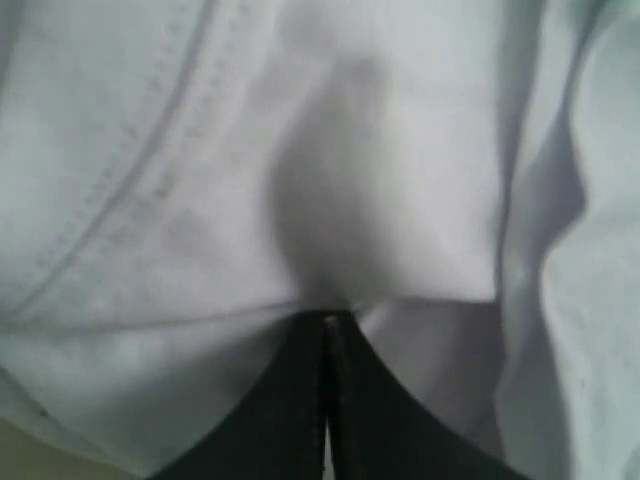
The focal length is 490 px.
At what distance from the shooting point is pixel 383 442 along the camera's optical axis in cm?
6.6

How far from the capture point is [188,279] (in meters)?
0.096

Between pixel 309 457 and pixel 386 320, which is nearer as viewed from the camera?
pixel 309 457

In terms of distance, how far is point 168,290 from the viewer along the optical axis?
95 millimetres

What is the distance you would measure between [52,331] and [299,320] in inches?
1.91

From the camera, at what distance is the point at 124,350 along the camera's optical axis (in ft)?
0.325

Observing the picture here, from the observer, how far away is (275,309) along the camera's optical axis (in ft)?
0.350

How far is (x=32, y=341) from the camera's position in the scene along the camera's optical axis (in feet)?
0.310

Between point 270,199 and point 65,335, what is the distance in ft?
0.155

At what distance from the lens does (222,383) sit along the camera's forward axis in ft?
0.350

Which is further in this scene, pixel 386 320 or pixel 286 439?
pixel 386 320

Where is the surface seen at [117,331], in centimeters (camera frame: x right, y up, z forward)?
(-4.0, -2.2, 9.8)

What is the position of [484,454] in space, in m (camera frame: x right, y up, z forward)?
(0.021, -0.030, 0.063)

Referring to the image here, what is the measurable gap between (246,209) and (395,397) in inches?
1.73

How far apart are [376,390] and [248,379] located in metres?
0.038

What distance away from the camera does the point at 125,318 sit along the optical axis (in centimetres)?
9.5

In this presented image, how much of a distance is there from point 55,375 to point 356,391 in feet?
0.195

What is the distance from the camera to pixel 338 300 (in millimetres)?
109

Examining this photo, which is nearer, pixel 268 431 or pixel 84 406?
pixel 268 431

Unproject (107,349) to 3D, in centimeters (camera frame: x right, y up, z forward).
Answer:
(-4.2, -2.6, 9.8)

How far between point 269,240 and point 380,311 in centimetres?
3.4

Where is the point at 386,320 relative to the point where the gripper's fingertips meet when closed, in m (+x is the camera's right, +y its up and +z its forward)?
(0.015, 0.007, -0.002)

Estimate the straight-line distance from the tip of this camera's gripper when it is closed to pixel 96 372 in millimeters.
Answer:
50
